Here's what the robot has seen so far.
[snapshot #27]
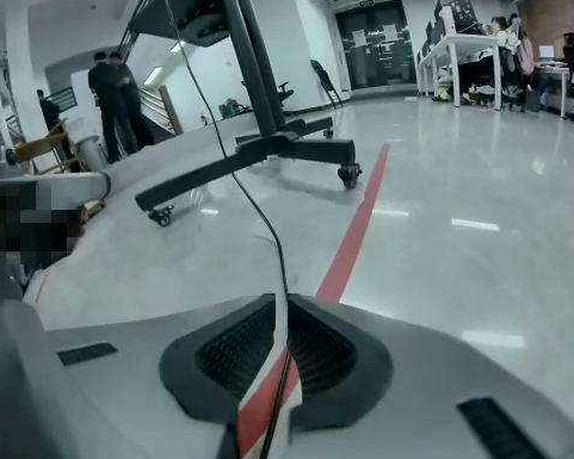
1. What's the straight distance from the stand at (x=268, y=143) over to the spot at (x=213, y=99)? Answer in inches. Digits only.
184.2
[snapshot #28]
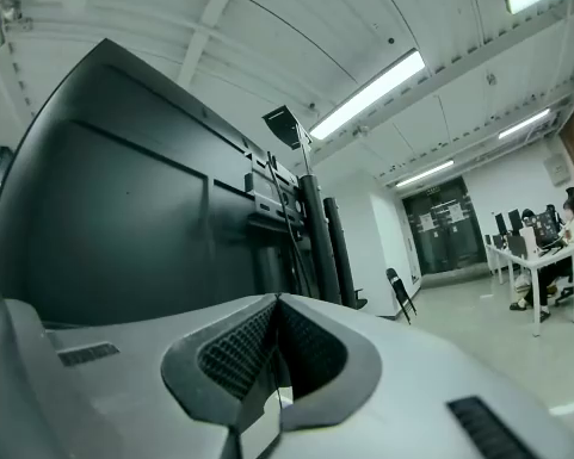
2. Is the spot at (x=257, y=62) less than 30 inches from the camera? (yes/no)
No
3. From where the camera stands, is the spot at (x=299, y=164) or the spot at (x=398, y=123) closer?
spot at (x=398, y=123)
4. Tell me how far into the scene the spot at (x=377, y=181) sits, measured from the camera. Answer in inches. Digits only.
149.8
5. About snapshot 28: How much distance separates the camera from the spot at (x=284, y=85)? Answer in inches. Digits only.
55.3
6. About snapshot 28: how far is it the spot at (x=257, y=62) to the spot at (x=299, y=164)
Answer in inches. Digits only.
72.3
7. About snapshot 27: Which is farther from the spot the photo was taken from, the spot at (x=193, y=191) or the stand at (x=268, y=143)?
spot at (x=193, y=191)
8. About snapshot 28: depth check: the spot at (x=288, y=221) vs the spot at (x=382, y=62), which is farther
spot at (x=382, y=62)
